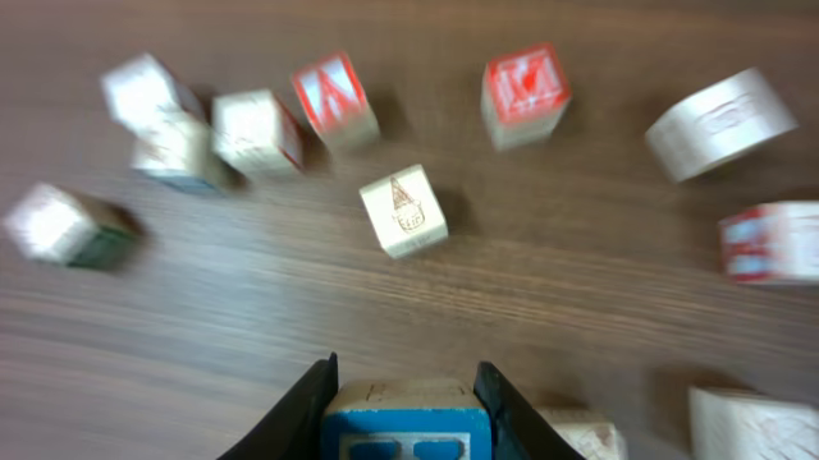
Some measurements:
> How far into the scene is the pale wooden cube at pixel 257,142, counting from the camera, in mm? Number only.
209
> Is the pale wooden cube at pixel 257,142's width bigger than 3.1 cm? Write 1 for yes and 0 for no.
1
